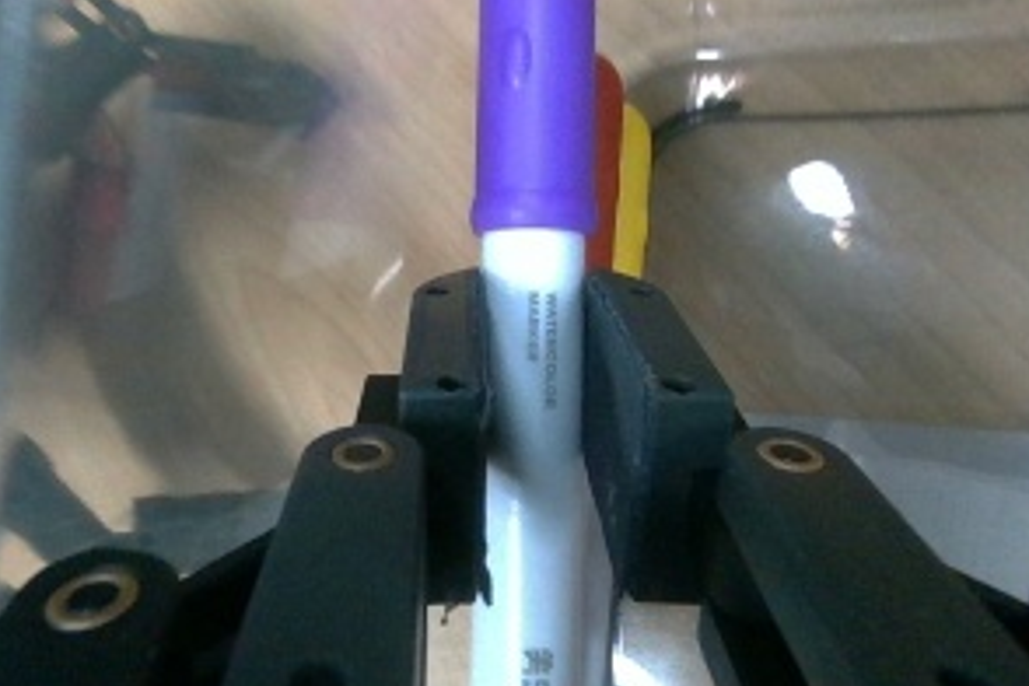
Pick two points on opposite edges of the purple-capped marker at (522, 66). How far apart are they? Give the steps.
Physical size ≈ 1.6 cm
Endpoints: (481, 66), (596, 66)
Size in the image = 596 - 481 = 115 px
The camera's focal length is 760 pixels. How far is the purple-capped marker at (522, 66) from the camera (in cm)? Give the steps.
Distance = focal length * physical size / size in the image = 760 * 1.6 / 115 = 10.6 cm
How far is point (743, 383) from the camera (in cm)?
15.6
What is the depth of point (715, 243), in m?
0.159
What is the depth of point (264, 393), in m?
0.198
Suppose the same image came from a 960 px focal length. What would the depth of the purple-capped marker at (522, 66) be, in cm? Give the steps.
Distance = focal length * physical size / size in the image = 960 * 1.6 / 115 = 13.4 cm
